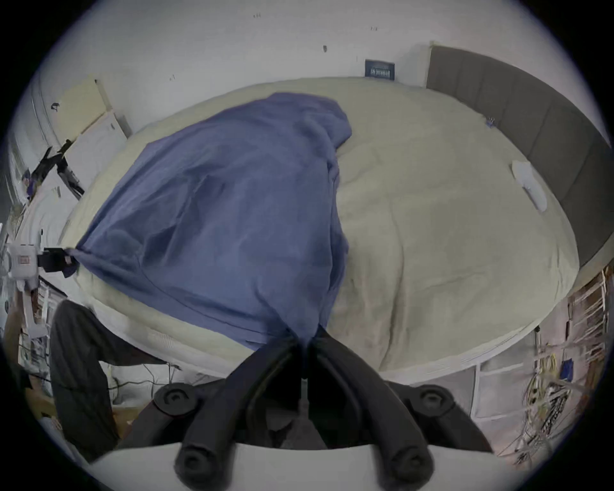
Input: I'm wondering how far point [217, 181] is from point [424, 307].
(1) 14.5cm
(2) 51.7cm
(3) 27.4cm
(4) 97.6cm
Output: (3)
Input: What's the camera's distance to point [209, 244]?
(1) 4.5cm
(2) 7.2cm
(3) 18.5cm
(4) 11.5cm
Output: (3)
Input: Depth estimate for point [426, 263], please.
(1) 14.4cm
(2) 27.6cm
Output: (1)
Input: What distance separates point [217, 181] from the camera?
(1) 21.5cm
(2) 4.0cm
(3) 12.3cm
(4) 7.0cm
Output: (1)
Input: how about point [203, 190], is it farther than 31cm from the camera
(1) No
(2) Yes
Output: (1)
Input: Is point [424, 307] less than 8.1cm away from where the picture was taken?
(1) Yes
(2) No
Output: (2)
